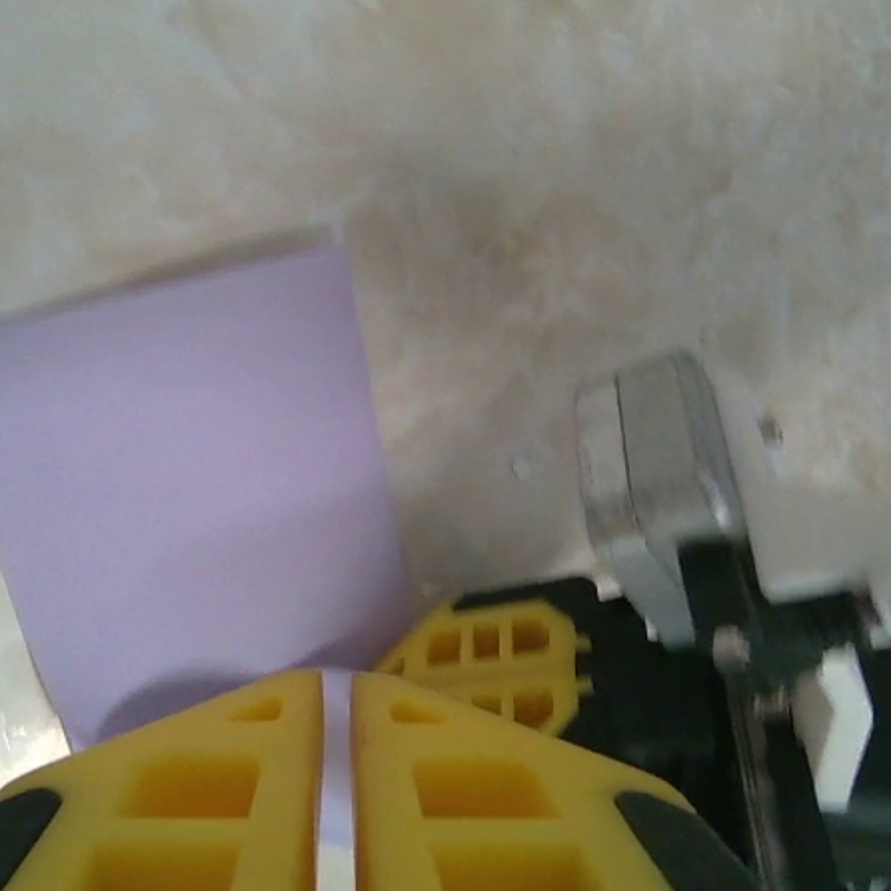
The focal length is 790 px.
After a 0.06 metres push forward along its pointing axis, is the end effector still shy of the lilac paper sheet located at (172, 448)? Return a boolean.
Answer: True
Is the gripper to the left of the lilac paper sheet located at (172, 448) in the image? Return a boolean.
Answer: False
